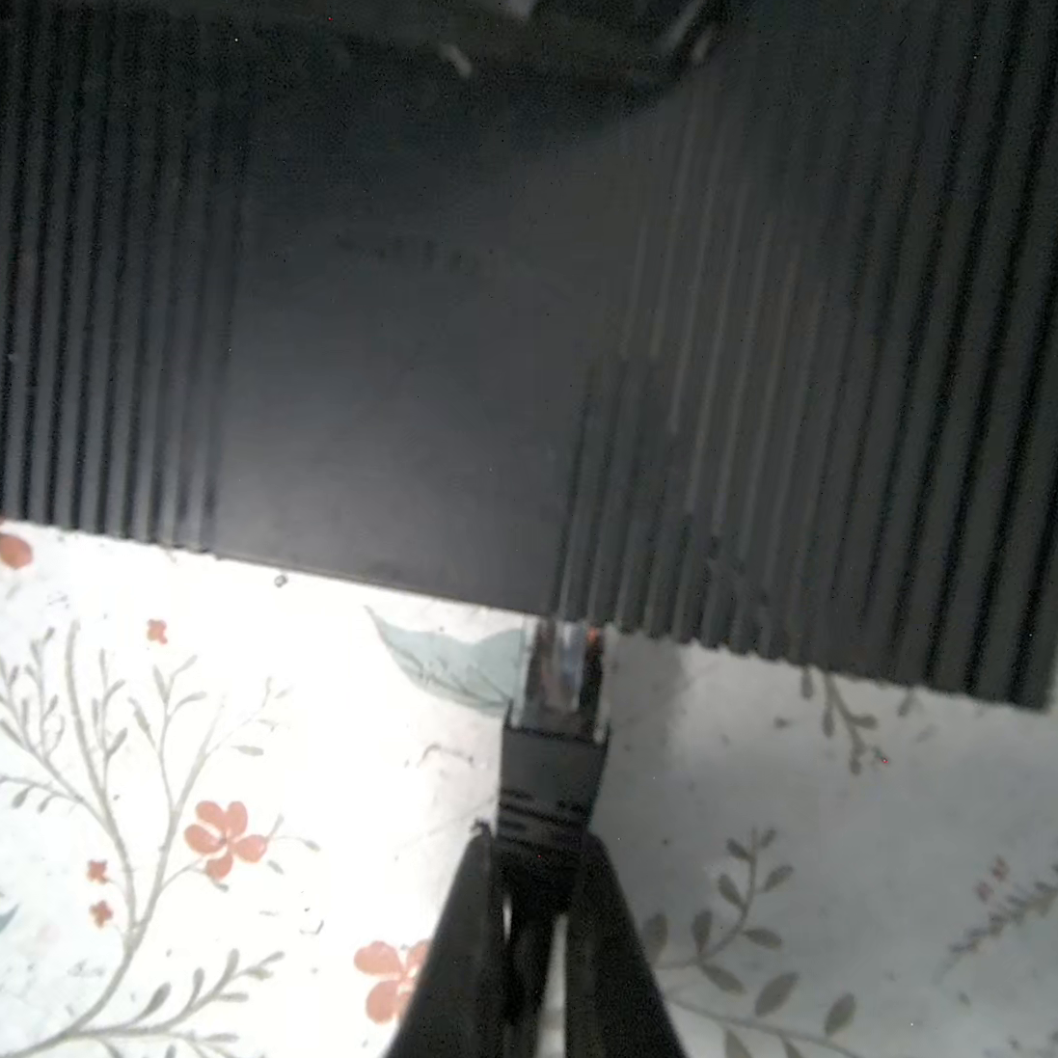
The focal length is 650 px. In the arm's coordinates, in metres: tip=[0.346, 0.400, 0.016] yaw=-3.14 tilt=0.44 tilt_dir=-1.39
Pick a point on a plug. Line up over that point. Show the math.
Plug: at (552, 699)
Going straight down, the gripper lands at: (533, 855)
Offset right in the picture ≈ 0.004 m
Offset up in the picture ≈ 0.028 m
Picture right, in the arm's axes = (cos(yaw), sin(yaw)) = (cos(-3.14), sin(-3.14)) = (-1.000, -0.002)
Picture up, in the arm's axes = (-sin(yaw), cos(yaw)) = (0.002, -1.000)
Move = offset right · picture right + offset up · picture up = 0.004 · (-1.000, -0.002) + 0.028 · (0.002, -1.000) = (-0.004, -0.028) m
Goal = tip + move = (0.346, 0.400) + (-0.004, -0.028) = (0.342, 0.372) m
Distance to move = √((-0.004)² + (-0.028)²) = 0.028 m
Lined up before moving (within 0.02 m)? 0.028 ≥ 0.02, so no
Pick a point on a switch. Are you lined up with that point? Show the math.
Switch: at (409, 289)
Going straight down, the gripper lands at: (533, 855)
Offset right in the picture ≈ -0.012 m
Offset up in the picture ≈ 0.073 m
Picture right, in the arm's axes = (cos(yaw), sin(yaw)) = (cos(-3.14), sin(-3.14)) = (-1.000, -0.002)
Picture up, in the arm's axes = (-sin(yaw), cos(yaw)) = (0.002, -1.000)
Move = offset right · picture right + offset up · picture up = -0.012 · (-1.000, -0.002) + 0.073 · (0.002, -1.000) = (0.012, -0.073) m
Goal = tip + move = (0.346, 0.400) + (0.012, -0.073) = (0.358, 0.327) m
Distance to move = √(0.012² + (-0.073)²) = 0.074 m
Lined up (within 0.02 m)? 0.074 ≥ 0.02, so no
